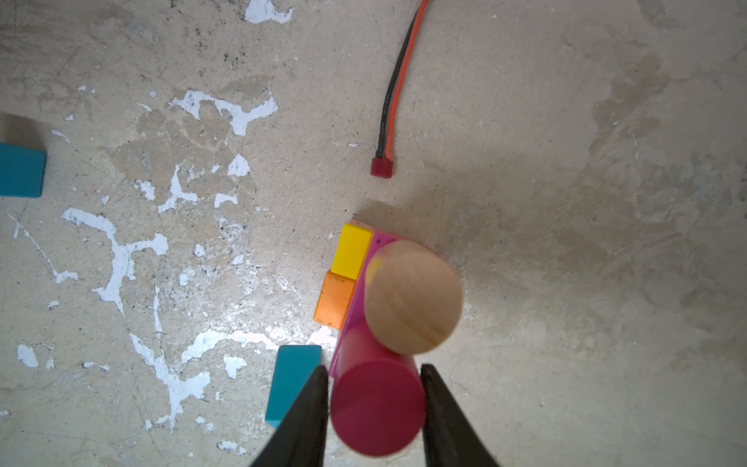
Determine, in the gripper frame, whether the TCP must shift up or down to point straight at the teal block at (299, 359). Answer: Down.
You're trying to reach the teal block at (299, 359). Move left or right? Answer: Left.
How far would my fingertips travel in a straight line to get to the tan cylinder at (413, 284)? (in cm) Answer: 4.1 centimetres.
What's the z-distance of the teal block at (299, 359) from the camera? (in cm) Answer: 17.8 centimetres.
